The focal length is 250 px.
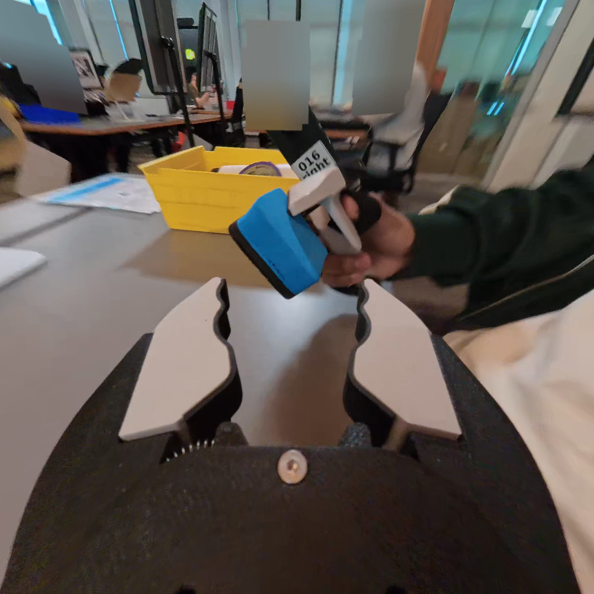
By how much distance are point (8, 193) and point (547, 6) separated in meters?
7.23

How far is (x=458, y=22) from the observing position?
12.932 feet

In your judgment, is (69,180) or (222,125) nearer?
(222,125)

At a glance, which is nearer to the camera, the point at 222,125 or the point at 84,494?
the point at 84,494

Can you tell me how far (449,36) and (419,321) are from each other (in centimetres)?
635.5

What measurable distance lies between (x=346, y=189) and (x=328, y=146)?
93mm

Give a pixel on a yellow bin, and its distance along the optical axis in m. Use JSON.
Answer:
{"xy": [199, 199], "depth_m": 0.394}

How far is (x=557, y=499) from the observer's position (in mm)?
144

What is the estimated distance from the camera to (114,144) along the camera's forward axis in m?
1.95

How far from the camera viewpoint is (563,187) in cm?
28.2

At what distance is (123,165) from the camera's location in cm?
267.6

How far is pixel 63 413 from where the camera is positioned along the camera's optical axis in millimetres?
190

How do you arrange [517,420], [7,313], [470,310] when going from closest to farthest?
[517,420]
[7,313]
[470,310]

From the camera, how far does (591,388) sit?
16.0 centimetres

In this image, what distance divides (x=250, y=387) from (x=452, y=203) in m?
0.31

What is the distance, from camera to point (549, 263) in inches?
10.98

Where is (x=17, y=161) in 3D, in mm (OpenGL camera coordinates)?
(-337, 163, -301)

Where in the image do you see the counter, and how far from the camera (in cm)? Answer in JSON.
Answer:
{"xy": [96, 289], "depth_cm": 30.9}

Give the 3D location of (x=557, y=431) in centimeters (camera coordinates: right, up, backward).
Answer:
(16.7, -8.6, -15.9)
